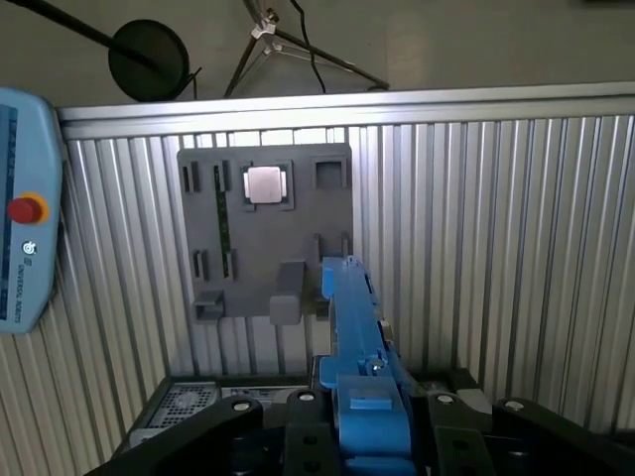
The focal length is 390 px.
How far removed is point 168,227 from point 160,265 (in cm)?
5.0

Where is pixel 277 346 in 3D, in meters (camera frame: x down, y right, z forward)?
(0.138, -0.053, 0.526)

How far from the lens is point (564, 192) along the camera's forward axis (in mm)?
491

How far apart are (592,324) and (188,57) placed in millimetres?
1173

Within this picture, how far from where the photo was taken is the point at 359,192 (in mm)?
487

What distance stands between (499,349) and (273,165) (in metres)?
0.393

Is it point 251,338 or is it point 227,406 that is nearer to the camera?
point 227,406

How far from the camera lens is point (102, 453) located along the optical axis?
1.823ft

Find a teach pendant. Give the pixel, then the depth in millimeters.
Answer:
[25,249], 447 millimeters

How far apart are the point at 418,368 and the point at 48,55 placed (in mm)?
1379

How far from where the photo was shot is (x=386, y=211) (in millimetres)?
492

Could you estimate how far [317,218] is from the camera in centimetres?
48.0

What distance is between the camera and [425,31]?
1.187m

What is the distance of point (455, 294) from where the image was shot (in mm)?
521

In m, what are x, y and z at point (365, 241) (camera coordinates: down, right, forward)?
(-0.003, 0.062, 0.502)

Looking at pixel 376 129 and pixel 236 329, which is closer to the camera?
pixel 376 129

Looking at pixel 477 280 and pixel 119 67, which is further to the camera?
pixel 119 67

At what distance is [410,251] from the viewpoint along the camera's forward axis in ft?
1.656
